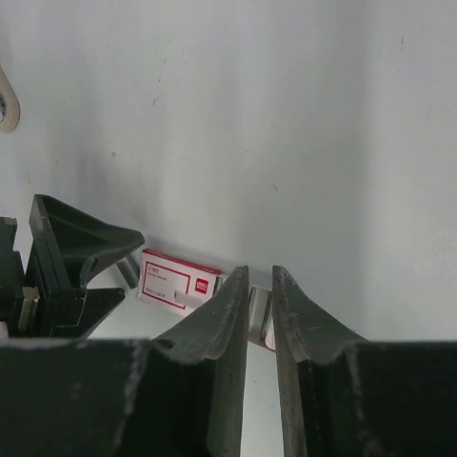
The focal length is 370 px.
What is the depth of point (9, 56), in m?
0.35
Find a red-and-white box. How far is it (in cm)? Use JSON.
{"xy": [178, 285], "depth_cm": 28.6}
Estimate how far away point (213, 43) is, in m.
0.27
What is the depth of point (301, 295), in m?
0.11
